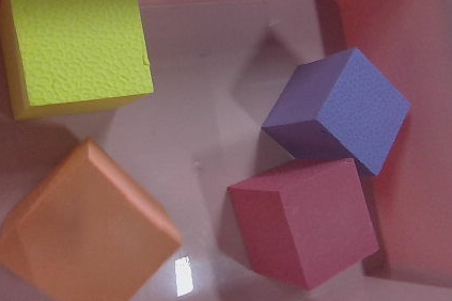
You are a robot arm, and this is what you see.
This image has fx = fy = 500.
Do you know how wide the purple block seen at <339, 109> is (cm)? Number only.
8.4
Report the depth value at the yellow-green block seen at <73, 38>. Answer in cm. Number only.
23.7
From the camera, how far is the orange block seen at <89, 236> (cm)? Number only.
24.8
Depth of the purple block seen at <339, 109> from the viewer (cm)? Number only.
31.1
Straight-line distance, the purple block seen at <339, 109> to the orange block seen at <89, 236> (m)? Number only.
0.168
